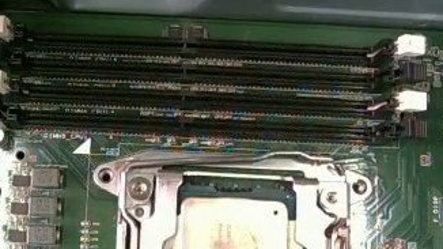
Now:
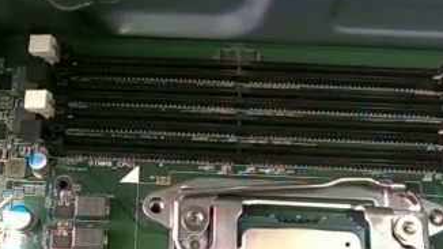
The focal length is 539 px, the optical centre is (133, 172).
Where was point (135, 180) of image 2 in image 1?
[86, 151]
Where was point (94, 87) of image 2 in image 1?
[48, 63]
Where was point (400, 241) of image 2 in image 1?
[323, 209]
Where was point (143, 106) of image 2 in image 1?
[95, 82]
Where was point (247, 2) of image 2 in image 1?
out of view
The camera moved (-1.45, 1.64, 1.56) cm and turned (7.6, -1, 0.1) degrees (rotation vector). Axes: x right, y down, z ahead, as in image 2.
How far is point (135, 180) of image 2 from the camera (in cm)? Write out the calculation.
Match in image 1: (86, 151)
Lens distortion: small
Corrected for the turn = (86, 151) rotated by (-7.6, 1, -0.1) degrees = (95, 223)
Parallax in y = 223 − 180 = 43 px
Pixels from centre = 223 − 172 = 51 px
Depth = (focal length × move down − pixels from centre × move ahead) ÷ parallax = (539 × 1.64 − 51 × 1.56) ÷ 43 = (883.96 − 79.56) ÷ 43 = 804.4 ÷ 43 = 18.7 cm
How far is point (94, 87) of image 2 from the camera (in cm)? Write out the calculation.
Match in image 1: (48, 63)
Lens distortion: small
Corrected for the turn = (48, 63) rotated by (-7.6, 1, -0.1) degrees = (59, 136)
Parallax in y = 136 − 87 = 49 px
Pixels from centre = 136 − 172 = -36 px
Depth = (focal length × move down − pixels from centre × move ahead) ÷ parallax = (539 × 1.64 − (-36) × 1.56) ÷ 49 = (883.96 − (-56.16)) ÷ 49 = 940.12 ÷ 49 = 19.2 cm
